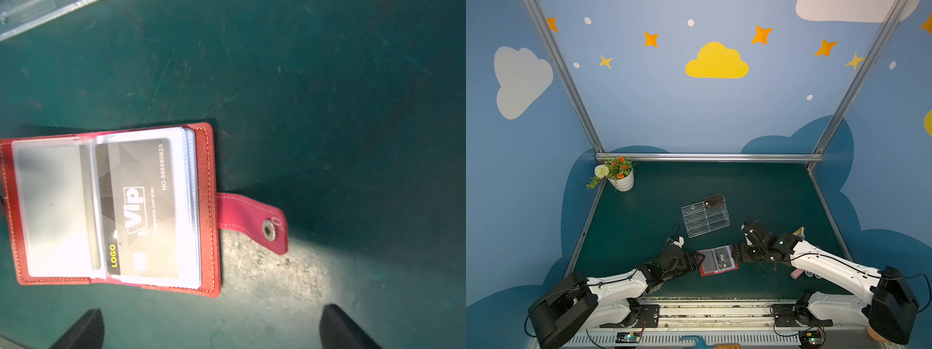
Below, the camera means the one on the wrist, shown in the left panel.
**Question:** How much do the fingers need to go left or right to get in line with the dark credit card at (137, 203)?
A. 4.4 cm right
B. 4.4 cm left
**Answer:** B

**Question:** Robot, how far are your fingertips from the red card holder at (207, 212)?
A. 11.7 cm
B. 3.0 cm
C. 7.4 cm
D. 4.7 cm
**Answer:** C

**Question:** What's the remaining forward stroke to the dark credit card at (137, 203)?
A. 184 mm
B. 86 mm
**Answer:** B

